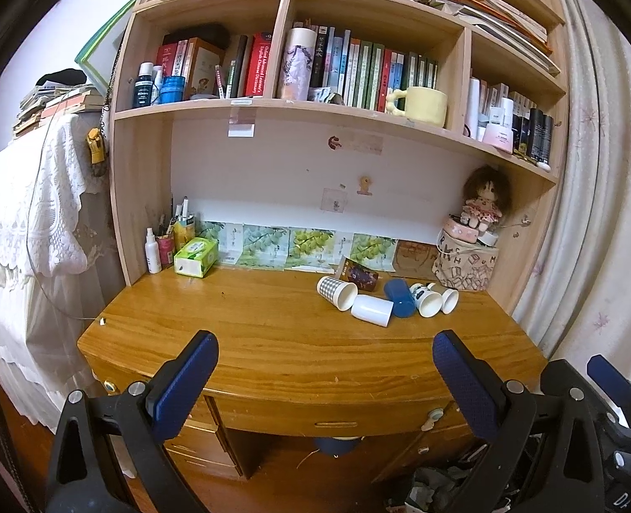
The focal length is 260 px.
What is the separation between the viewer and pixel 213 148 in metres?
0.708

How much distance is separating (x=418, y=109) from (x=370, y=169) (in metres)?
0.318

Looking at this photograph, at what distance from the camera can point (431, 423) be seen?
441 millimetres

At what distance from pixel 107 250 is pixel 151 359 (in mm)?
361

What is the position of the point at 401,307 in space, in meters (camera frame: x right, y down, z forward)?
(0.209, 0.124, 0.594)

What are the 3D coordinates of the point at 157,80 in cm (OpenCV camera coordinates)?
(-39.6, -43.7, 43.8)

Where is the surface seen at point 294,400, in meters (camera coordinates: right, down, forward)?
(-0.036, 0.234, 0.371)

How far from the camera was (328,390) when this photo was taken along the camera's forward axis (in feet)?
1.302

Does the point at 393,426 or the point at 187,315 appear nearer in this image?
the point at 393,426

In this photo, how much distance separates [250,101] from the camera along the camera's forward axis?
40.5 centimetres

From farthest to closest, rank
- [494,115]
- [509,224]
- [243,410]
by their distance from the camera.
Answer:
[509,224]
[494,115]
[243,410]

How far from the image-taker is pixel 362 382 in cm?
41.9

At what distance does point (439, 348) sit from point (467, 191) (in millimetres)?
842

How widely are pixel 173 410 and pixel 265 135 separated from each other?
0.763 m

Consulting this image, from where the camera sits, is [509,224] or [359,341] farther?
[509,224]

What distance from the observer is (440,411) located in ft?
1.366

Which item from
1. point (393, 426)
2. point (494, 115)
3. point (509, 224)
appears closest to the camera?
point (393, 426)

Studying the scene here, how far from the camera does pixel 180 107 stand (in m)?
0.402

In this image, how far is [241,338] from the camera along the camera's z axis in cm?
48.8

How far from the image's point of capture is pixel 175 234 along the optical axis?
71.4 centimetres

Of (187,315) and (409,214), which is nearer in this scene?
(187,315)

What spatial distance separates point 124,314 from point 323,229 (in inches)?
24.88

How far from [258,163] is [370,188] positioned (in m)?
0.351
